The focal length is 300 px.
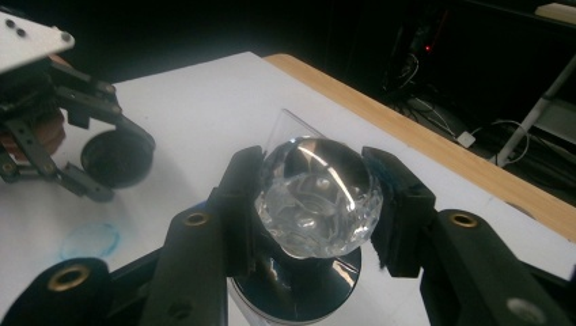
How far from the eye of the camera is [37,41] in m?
0.19

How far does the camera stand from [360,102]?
0.55m

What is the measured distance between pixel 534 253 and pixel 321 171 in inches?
13.48

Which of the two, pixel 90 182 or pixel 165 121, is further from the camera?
pixel 165 121

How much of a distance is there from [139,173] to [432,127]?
192.6 centimetres

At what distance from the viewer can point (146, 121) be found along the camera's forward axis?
420 mm

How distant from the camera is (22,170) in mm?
217

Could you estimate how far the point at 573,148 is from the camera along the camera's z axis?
1467mm

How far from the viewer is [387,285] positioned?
265mm

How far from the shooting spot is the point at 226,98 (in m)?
0.49

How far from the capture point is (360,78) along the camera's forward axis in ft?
5.24

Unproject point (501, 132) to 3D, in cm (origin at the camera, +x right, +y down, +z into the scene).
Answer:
(117.2, -16.6, 160.0)

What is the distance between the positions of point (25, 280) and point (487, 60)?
1.99 m

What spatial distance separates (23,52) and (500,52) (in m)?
1.90

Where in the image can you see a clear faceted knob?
(317,197)

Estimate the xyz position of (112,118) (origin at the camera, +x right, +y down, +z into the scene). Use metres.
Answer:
(-0.158, -0.040, 0.264)

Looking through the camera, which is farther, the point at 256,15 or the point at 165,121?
the point at 256,15

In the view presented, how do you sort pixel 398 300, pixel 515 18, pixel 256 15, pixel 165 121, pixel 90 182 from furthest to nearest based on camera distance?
pixel 256 15 > pixel 515 18 > pixel 165 121 > pixel 398 300 > pixel 90 182
